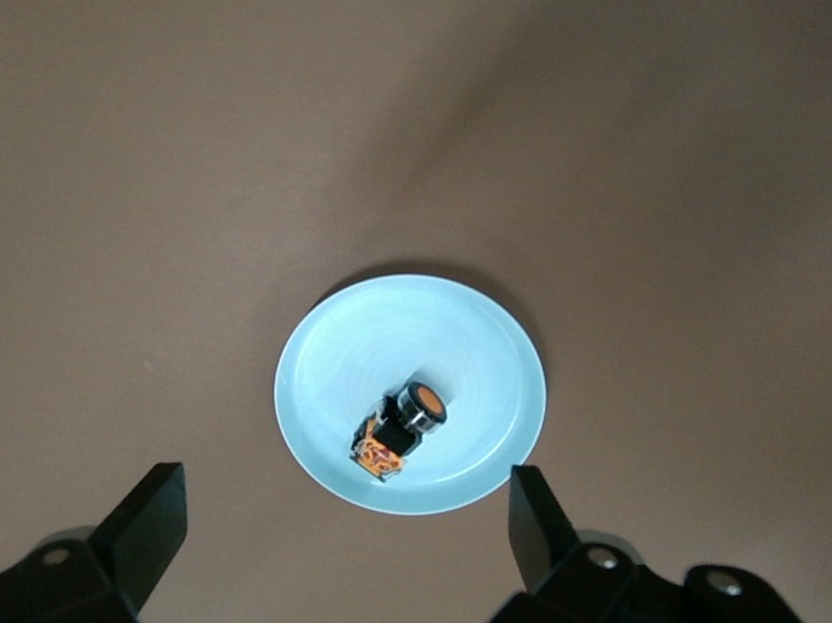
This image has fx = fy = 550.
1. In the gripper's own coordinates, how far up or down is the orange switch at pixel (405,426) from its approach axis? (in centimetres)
4.8cm down
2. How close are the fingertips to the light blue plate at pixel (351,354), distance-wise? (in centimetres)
21.8cm
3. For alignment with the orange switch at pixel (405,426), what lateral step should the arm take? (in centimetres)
2.5cm to the right
